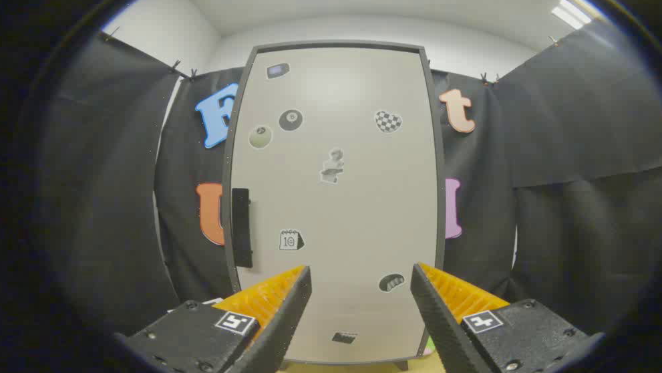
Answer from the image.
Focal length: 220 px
### In terms of depth, which comes first from the camera: point (x=238, y=62) or point (x=498, y=198)?
point (x=498, y=198)

### Find the distance between point (x=203, y=295) and the camera. Use centimetres. Number only.
82.7

### Which one is deeper in the image, point (x=497, y=246) or point (x=251, y=73)?
point (x=497, y=246)

### Can you tell how far point (x=255, y=65) is from the camera in centimetres? Number only.
46.8

### From this vantage point, how far off is point (x=361, y=35) in centimetres? Number only.
116.6

### I need the actual distance from point (x=498, y=198) to point (x=255, y=65), not the on-screen one. Use centimetres. Number only.
111.3

